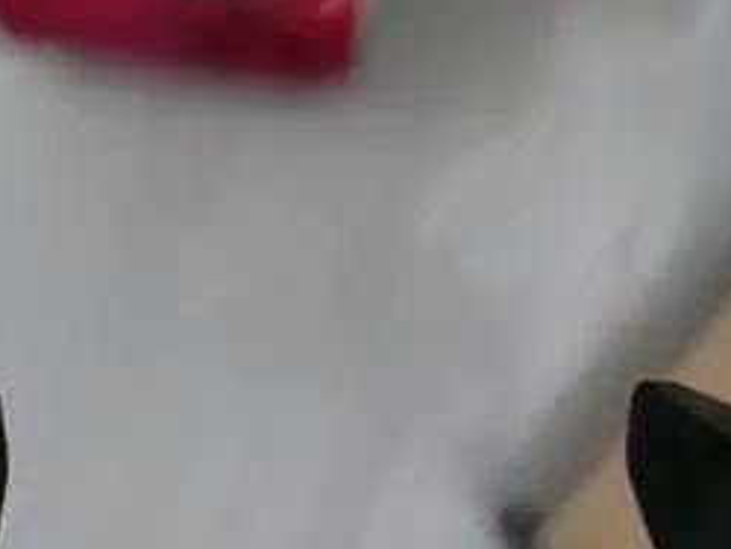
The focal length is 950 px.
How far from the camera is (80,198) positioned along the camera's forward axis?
336 mm

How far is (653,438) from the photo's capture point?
0.348ft

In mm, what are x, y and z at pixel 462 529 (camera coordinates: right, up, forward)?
(32, -87, 335)

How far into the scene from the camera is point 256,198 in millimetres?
335

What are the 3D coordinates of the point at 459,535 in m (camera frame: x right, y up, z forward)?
(0.031, -0.089, 0.335)

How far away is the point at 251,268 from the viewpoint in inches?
13.21

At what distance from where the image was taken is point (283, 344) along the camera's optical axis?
336 millimetres

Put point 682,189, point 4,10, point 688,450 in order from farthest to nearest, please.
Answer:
point 682,189 > point 4,10 > point 688,450

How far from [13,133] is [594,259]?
0.684ft

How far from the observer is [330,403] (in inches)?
13.21

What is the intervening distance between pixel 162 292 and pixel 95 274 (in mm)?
26

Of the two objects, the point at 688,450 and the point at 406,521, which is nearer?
the point at 688,450

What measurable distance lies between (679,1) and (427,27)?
0.082 metres

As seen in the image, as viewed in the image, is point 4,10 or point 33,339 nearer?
point 4,10

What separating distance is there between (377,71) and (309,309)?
8.5 centimetres

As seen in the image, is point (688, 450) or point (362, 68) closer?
point (688, 450)

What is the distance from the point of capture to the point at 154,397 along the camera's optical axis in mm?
336

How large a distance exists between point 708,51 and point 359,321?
145mm

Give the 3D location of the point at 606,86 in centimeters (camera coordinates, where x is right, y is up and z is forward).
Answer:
(7.8, 6.2, 33.5)

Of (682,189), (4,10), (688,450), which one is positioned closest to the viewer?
(688,450)

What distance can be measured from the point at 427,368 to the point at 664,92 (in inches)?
4.73

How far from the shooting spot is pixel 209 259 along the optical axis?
336mm

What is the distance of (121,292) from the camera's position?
336 millimetres
